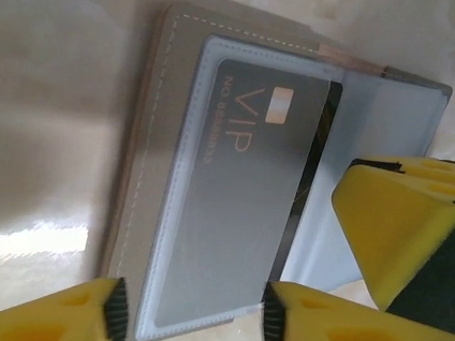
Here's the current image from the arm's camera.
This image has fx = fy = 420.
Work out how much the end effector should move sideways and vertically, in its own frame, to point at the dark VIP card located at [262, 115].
0.8 in to the right, then 1.0 in up.
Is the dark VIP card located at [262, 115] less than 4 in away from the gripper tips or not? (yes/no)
Yes.
